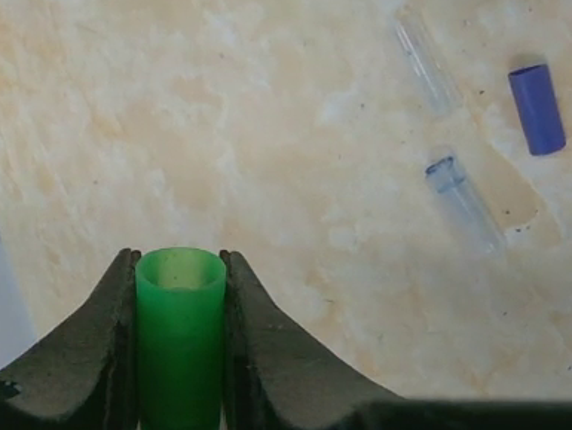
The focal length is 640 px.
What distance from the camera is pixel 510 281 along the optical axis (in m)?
0.278

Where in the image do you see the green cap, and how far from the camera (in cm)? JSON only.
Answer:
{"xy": [180, 350], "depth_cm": 10.6}

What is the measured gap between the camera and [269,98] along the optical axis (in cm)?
31.3

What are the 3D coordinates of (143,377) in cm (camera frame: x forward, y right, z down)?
(10.9, -2.5, 2.8)

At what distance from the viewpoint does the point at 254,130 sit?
327 mm

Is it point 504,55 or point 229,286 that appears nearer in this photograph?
point 229,286

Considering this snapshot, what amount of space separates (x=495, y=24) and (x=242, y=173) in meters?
0.150

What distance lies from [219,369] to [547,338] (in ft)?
0.673

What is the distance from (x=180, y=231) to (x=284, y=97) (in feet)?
0.422

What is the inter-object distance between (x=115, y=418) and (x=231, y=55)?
262 millimetres

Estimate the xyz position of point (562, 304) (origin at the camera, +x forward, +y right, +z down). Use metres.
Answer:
(0.269, 0.105, 0.034)

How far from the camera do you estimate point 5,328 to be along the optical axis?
60.6cm

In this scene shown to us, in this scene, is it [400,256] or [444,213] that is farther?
[400,256]

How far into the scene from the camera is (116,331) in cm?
9.4

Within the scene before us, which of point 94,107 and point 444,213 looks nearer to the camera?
point 444,213

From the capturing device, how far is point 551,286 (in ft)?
0.882

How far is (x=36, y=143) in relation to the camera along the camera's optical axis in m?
0.459

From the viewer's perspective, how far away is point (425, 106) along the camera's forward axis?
26.8cm
